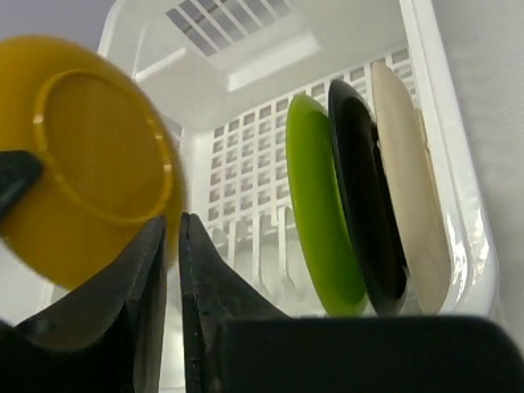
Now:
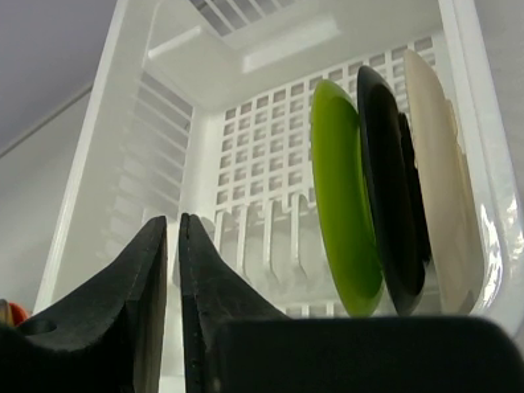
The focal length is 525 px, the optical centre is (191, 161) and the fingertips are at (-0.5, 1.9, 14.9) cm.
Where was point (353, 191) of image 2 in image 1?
[331, 201]
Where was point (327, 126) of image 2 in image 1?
[303, 139]
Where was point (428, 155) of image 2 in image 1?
[396, 162]
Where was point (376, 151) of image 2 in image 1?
[348, 161]
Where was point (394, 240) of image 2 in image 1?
[372, 246]
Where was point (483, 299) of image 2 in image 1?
[450, 296]
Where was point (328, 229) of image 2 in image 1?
[308, 239]
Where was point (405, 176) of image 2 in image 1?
[378, 185]
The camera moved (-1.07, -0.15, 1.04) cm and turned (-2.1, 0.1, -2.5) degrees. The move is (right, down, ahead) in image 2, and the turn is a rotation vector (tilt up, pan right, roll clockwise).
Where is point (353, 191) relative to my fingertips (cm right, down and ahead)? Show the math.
In image 1: (331, 201)
Lens distortion: small
With the camera's turn undone = (331, 201) rotated by (2.1, -0.1, 2.5) degrees = (328, 188)
Parallax in x = 328 − 353 = -25 px
Pixels from centre = 328 − 191 = 137 px
Depth = (focal length × move right − pixels from centre × move ahead) ÷ parallax = (525 × (-1.07) − 137 × 1.04) ÷ (-25) = (-561.75 − 142.48) ÷ (-25) = -704.23 ÷ (-25) = 28.2 cm
Right of the camera = (x − centre x) × depth ÷ focal length = (353 − 191) × 28.2 ÷ 525 = 8.7 cm
Down from the camera = (y − centre y) × depth ÷ focal length = (191 − 161) × 28.2 ÷ 525 = 1.6 cm
From the fingertips = (right, down, depth) − fingertips = (8.7, 1.6, 28.2) − (-0.5, 1.9, 14.9) = (9.2, -0.3, 13.3) cm
If I closed now, would that point be between the fingertips? no
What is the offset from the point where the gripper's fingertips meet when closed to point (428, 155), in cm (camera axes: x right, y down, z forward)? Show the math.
In image 1: (396, 162)
Lens distortion: small
With the camera's turn undone = (396, 162) rotated by (2.1, -0.1, 2.5) degrees = (395, 152)
Parallax in x = 395 − 428 = -33 px
Pixels from centre = 395 − 191 = 204 px
Depth = (focal length × move right − pixels from centre × move ahead) ÷ parallax = (525 × (-1.07) − 204 × 1.04) ÷ (-33) = (-561.75 − 212.16) ÷ (-33) = -773.91 ÷ (-33) = 23.5 cm
Right of the camera = (x − centre x) × depth ÷ focal length = (428 − 191) × 23.5 ÷ 525 = 10.6 cm
Down from the camera = (y − centre y) × depth ÷ focal length = (155 − 161) × 23.5 ÷ 525 = -0.3 cm
From the fingertips = (right, down, depth) − fingertips = (10.6, -0.3, 23.5) − (-0.5, 1.9, 14.9) = (11.1, -2.2, 8.6) cm
If I closed now, would that point be between the fingertips? no
